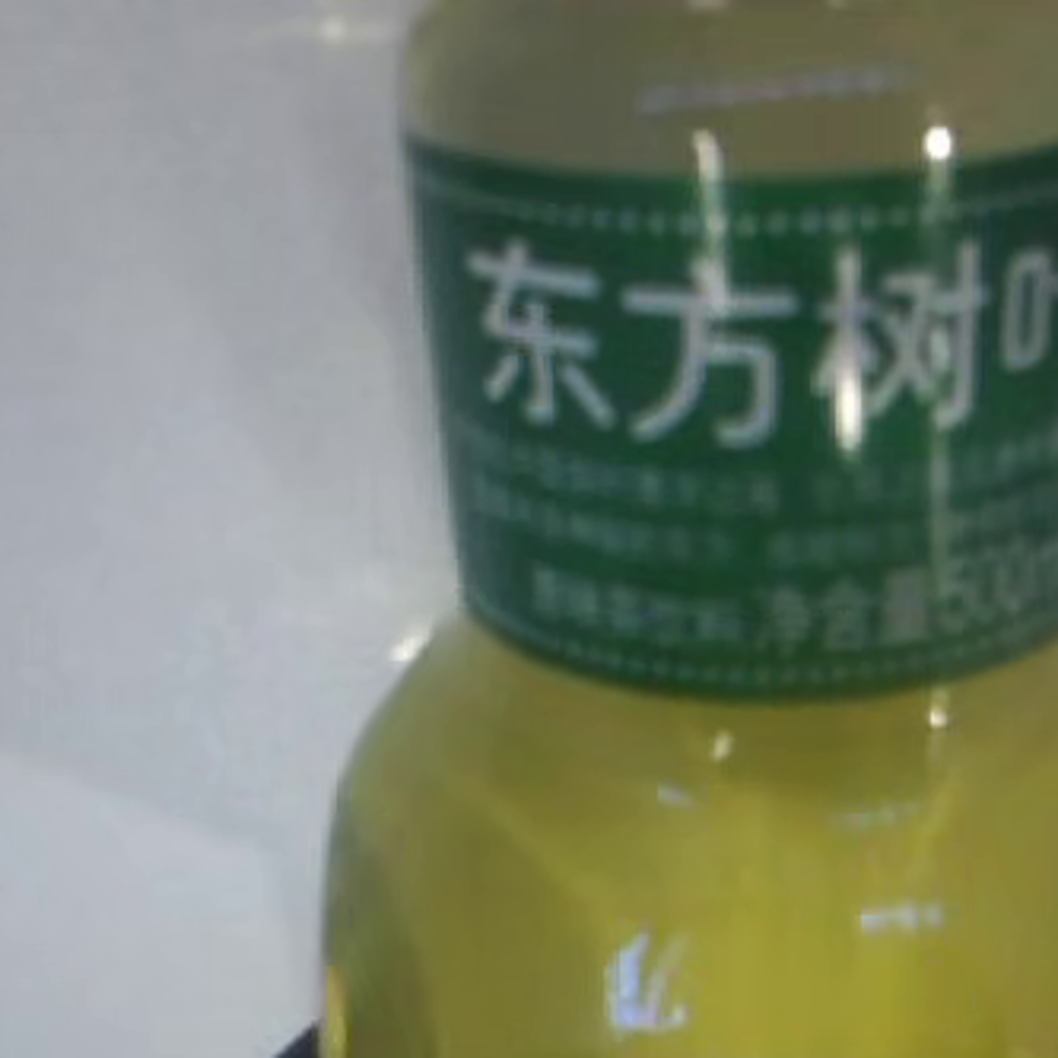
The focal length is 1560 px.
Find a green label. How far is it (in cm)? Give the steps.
Location: (776, 427)
Opposite edges: (774, 180), (785, 698)
Apparent span = √((785 - 774)² + (698 - 180)²) = 518 px
Actual span ≈ 2.6 cm
Depth = focal length · actual span / apparent span = 1560 · 2.6 / 518 = 7.8 cm
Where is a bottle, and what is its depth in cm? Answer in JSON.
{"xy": [792, 1018], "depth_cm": 8.5}
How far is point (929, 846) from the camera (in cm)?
8.5
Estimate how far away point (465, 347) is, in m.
0.081
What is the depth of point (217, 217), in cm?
11.9
